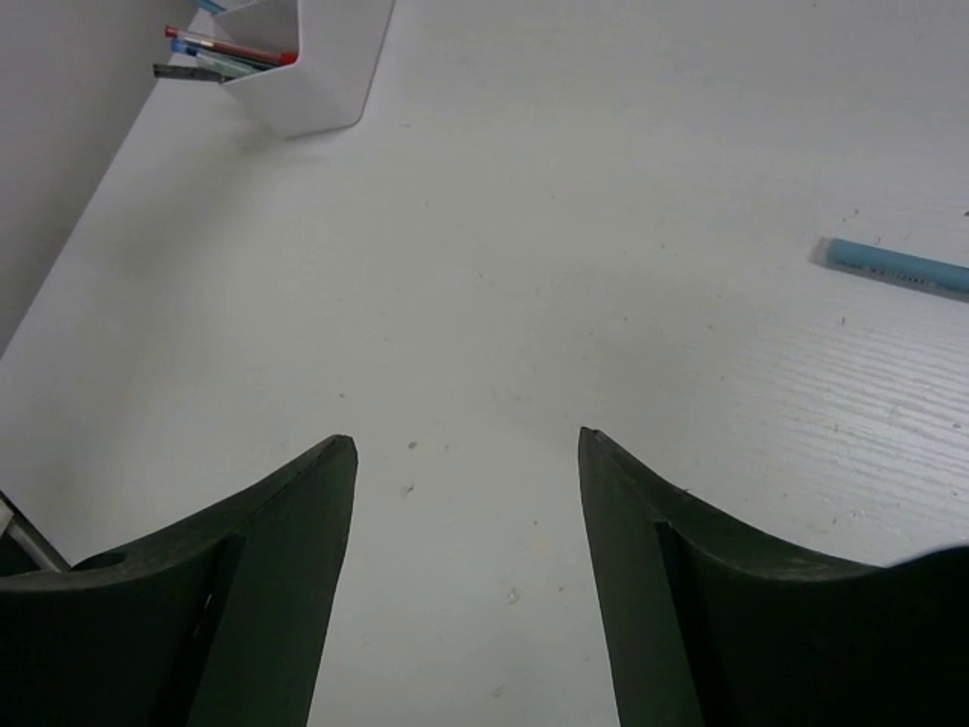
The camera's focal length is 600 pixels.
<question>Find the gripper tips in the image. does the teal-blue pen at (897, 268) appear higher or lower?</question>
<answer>higher</answer>
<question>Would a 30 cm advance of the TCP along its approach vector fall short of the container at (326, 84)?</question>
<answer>yes</answer>
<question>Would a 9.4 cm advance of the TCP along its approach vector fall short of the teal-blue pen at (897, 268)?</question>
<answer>yes</answer>
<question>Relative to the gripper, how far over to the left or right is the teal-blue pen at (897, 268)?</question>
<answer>19.6 cm to the right</answer>
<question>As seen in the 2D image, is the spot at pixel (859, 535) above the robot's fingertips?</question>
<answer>no</answer>
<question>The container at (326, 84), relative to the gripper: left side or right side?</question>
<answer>left</answer>
